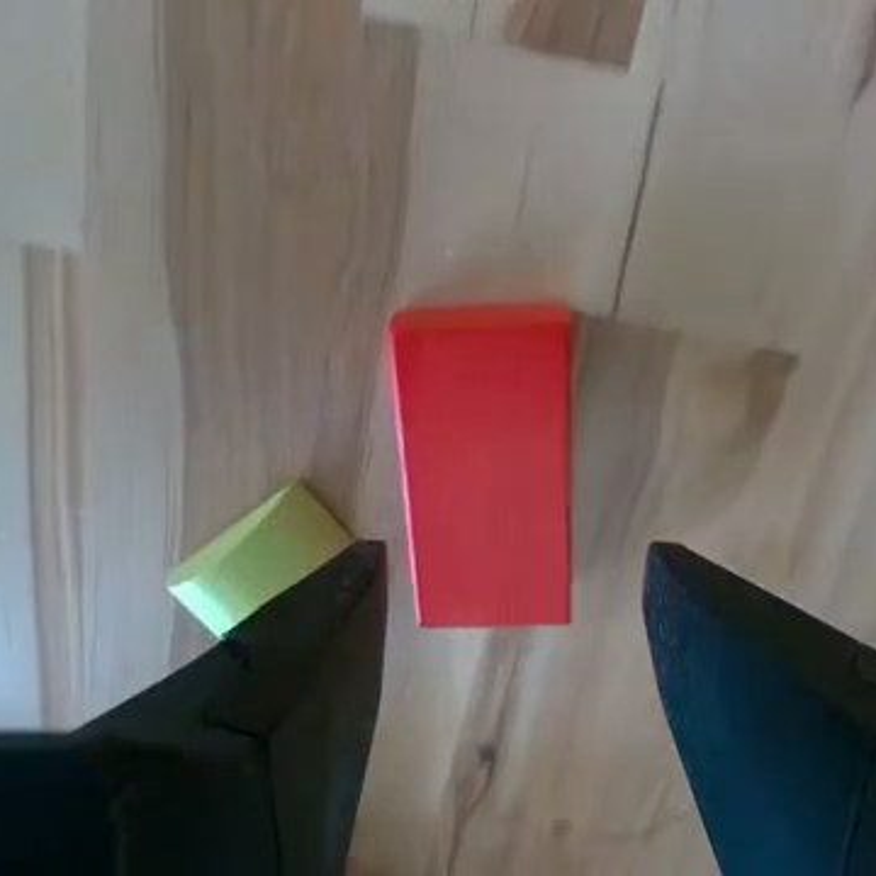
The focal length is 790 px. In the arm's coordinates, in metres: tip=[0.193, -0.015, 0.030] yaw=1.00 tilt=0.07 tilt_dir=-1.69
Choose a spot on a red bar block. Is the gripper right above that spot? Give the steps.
Red bar block: at (483, 463)
Where the gripper would land: (526, 487)
Offset right in the image ~ -0.008 m
Offset up in the image ~ 0.005 m
Image right, in the arm's axes = (cos(yaw), sin(yaw)) = (cos(1.00), sin(1.00)) = (0.540, 0.841)
Image up, in the arm's axes = (-sin(yaw), cos(yaw)) = (-0.841, 0.540)
Move = offset right * image right + offset up * image up = -0.008 * (0.540, 0.841) + 0.005 * (-0.841, 0.540) = (-0.009, -0.004) m
New position = tip + move = (0.193, -0.015) + (-0.009, -0.004) = (0.184, -0.019) m
Distance to move = sqrt((-0.009)**2 + (-0.004)**2) = 0.010 m
Lined up (within 0.02 m)? 0.010 < 0.02, so yes
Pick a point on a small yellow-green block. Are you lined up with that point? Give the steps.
Small yellow-green block: at (261, 558)
Where the gripper would land: (526, 487)
Offset right in the image ~ -0.050 m
Offset up in the image ~ -0.018 m
Image right, in the arm's axes = (cos(yaw), sin(yaw)) = (cos(1.00), sin(1.00)) = (0.540, 0.841)
Image up, in the arm's axes = (-sin(yaw), cos(yaw)) = (-0.841, 0.540)
Move = offset right * image right + offset up * image up = -0.050 * (0.540, 0.841) + (-0.018) * (-0.841, 0.540) = (-0.012, -0.052) m
New position = tip + move = (0.193, -0.015) + (-0.012, -0.052) = (0.181, -0.067) m
Distance to move = sqrt((-0.012)**2 + (-0.052)**2) = 0.053 m
Lined up (within 0.02 m)? 0.053 >= 0.02, so no
